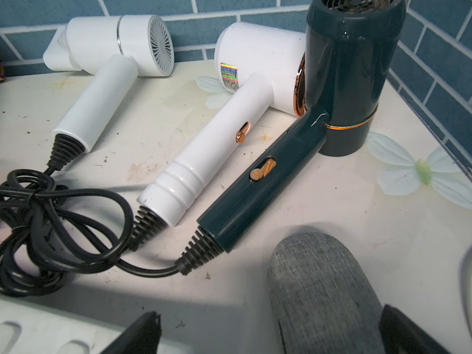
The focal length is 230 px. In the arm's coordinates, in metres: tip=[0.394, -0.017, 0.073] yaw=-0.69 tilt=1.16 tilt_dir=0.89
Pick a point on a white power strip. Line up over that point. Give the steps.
White power strip: pixel (4, 340)
Spot straight below the gripper: (266, 343)
Offset right in the picture ≈ -0.135 m
Offset up in the picture ≈ -0.003 m
Picture right, in the arm's axes = (cos(yaw), sin(yaw)) = (cos(-0.69), sin(-0.69)) = (0.771, -0.637)
Picture up, in the arm's axes = (-sin(yaw), cos(yaw)) = (0.637, 0.771)
Move = offset right * picture right + offset up * picture up = -0.135 * (0.771, -0.637) + (-0.003) * (0.637, 0.771) = (-0.106, 0.084) m
Target = tip + move = (0.394, -0.017) + (-0.106, 0.084) = (0.288, 0.067) m
Distance to move = sqrt((-0.106)^2 + 0.084^2) = 0.135 m
Lined up before moving (within 0.02 m)? 0.135 >= 0.02, so no
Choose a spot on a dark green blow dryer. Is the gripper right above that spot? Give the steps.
Dark green blow dryer: pixel (356, 13)
Spot straight below the gripper: (266, 343)
Offset right in the picture ≈ 0.059 m
Offset up in the picture ≈ 0.150 m
Picture right, in the arm's axes = (cos(yaw), sin(yaw)) = (cos(-0.69), sin(-0.69)) = (0.771, -0.637)
Picture up, in the arm's axes = (-sin(yaw), cos(yaw)) = (0.637, 0.771)
Move = offset right * picture right + offset up * picture up = 0.059 * (0.771, -0.637) + 0.150 * (0.637, 0.771) = (0.141, 0.078) m
Target = tip + move = (0.394, -0.017) + (0.141, 0.078) = (0.535, 0.061) m
Distance to move = sqrt(0.141^2 + 0.078^2) = 0.161 m
Lined up (within 0.02 m)? 0.161 >= 0.02, so no
